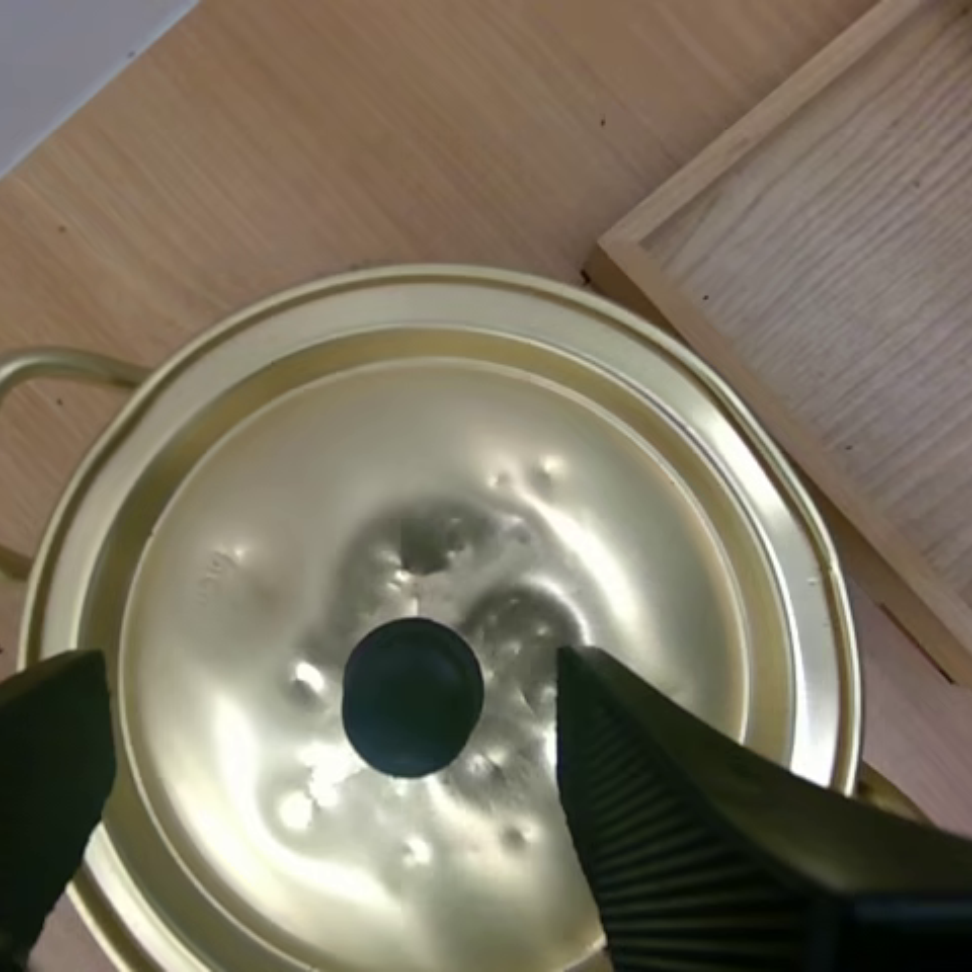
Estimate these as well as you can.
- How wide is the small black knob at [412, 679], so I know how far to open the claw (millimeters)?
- 24 mm
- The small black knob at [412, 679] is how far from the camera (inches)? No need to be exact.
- 5 in
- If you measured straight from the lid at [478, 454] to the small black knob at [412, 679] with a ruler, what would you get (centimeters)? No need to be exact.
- 5 cm
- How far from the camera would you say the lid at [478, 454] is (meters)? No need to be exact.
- 0.16 m
